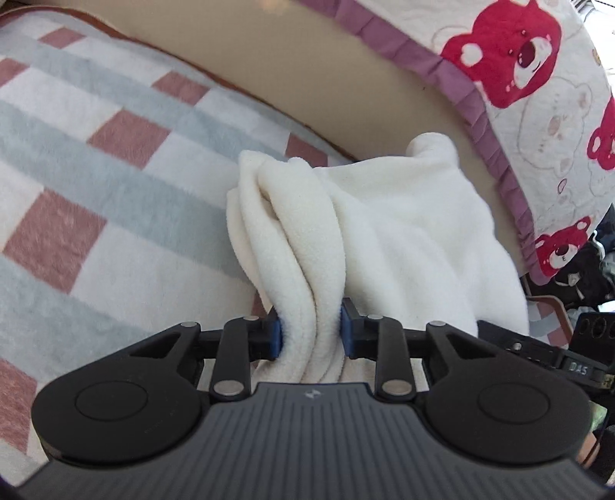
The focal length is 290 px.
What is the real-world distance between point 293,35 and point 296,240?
328mm

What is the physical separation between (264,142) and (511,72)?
1.197ft

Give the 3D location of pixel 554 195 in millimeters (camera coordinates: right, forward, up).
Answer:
(481, 408, 105)

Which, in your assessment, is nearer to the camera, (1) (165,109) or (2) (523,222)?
(1) (165,109)

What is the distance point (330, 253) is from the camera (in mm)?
130

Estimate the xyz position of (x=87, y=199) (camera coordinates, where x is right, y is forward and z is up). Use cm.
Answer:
(-18.3, 18.0, 4.1)

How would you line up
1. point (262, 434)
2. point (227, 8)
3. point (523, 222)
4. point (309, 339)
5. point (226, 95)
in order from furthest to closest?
point (523, 222)
point (226, 95)
point (227, 8)
point (309, 339)
point (262, 434)

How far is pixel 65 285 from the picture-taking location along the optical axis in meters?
0.143

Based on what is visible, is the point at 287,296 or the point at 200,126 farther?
the point at 200,126

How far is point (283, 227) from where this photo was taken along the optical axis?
0.450ft

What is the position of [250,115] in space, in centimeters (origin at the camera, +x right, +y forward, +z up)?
(-8.5, 37.0, 18.8)

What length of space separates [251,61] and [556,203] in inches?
24.04

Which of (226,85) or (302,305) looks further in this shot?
(226,85)

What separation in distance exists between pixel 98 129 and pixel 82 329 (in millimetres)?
196

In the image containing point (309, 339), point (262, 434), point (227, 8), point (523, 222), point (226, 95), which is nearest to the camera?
point (262, 434)

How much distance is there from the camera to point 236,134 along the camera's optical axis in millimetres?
333

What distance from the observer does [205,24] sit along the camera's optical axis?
0.288m

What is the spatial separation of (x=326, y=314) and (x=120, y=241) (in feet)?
0.556

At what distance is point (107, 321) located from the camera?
0.504 feet

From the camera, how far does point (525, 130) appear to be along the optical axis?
0.334m

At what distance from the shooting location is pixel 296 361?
0.119 m

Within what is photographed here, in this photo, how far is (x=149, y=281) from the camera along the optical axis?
19.0cm

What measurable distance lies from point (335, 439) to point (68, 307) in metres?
0.189
